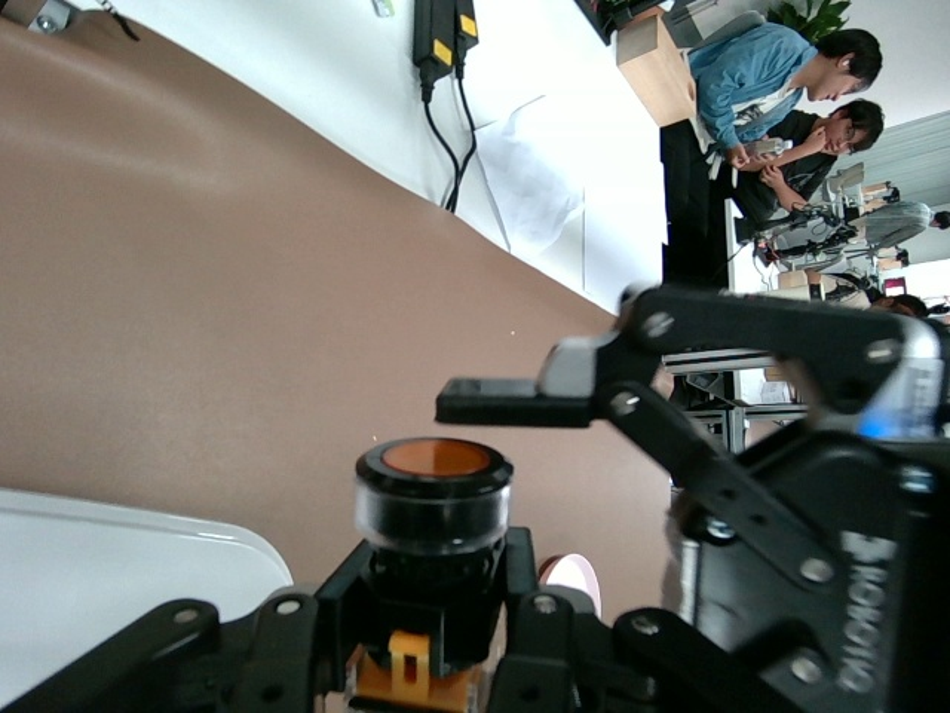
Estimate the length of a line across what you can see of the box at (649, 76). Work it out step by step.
Real size ≈ 13.4 cm
Edges: (631, 87), (682, 57)
Size in the image = √((682 − 631)² + (87 − 57)²) = 59 px
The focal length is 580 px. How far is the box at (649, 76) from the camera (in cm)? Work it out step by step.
Distance = focal length × real size / size in the image = 580 × 13.4 / 59 = 131.7 cm
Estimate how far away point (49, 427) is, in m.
0.368
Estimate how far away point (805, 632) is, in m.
0.138
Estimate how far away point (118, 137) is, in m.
0.411
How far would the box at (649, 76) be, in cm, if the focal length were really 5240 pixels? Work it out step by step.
Distance = focal length × real size / size in the image = 5240 × 13.4 / 59 = 1190.1 cm
